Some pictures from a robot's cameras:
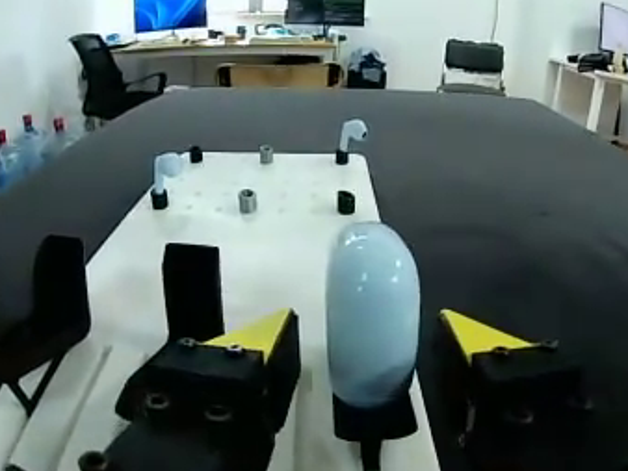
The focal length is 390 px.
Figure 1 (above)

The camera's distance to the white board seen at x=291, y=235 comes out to 22 cm.
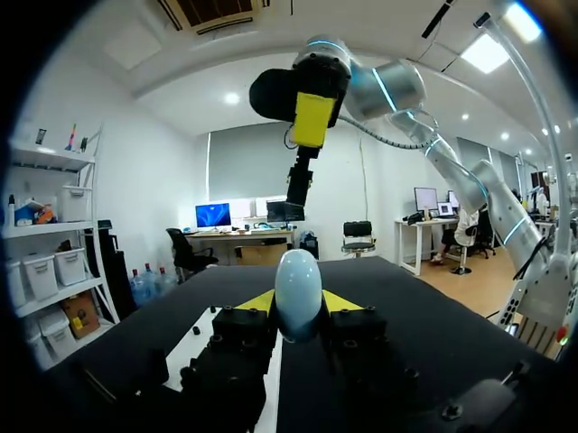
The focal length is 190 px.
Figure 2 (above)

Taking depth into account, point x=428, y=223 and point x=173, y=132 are 379 cm apart.
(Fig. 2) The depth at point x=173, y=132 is 228 cm.
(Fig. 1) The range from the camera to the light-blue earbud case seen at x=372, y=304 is 9 cm.
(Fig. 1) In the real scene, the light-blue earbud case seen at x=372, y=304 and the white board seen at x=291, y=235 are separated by 13 cm, point to point.
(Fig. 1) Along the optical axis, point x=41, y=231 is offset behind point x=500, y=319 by 6 cm.
